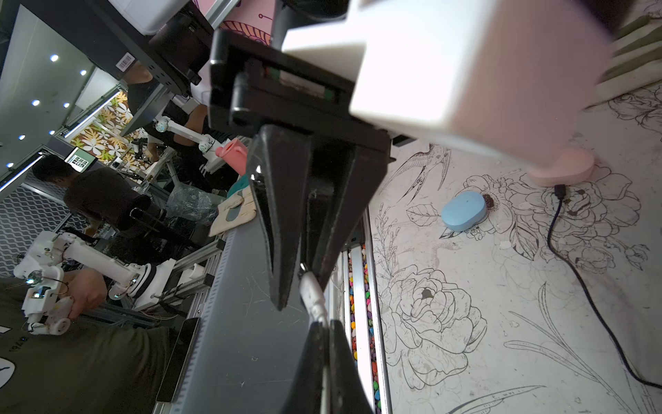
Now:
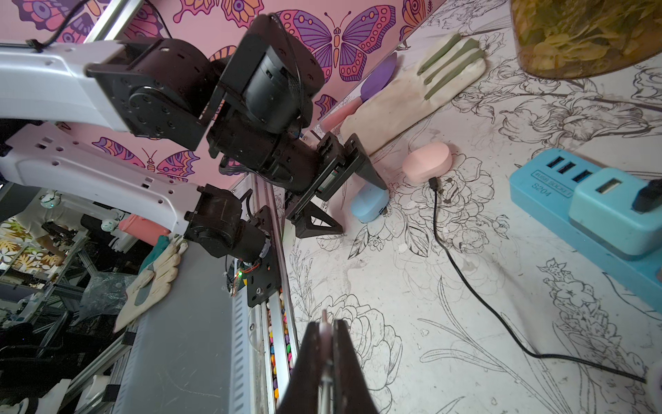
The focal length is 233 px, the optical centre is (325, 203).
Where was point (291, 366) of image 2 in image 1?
[369, 309]
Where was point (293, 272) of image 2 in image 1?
[378, 234]
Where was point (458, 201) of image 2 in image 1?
[587, 216]
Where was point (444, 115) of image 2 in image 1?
[593, 117]
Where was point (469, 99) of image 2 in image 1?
[636, 105]
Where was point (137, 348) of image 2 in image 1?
[227, 254]
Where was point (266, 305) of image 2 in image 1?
[347, 254]
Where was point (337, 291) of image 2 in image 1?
[423, 263]
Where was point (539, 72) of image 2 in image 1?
out of view
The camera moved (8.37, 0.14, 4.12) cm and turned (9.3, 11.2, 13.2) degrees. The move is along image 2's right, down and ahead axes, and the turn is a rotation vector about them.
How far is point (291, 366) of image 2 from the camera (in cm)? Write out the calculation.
In image 1: (369, 309)
Lens distortion: small, but non-square pixels can throw off triangulation
Depth by eye ≈ 30.0 cm
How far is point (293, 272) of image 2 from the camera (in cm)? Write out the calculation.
In image 1: (378, 234)
Lens distortion: small
Without the rotation = (378, 234) rotated by (-9.3, -11.2, -13.2) degrees = (343, 264)
Parallax in x = 343 - 293 = 50 px
Pixels from centre = 343 - 325 = 18 px
Depth = (focal length × move right - pixels from centre × move ahead) / parallax = (233 × 8.37 - 18 × 4.12) / 50 = (1950.21 - 74.16) / 50 = 1876.05 / 50 = 37.5 cm
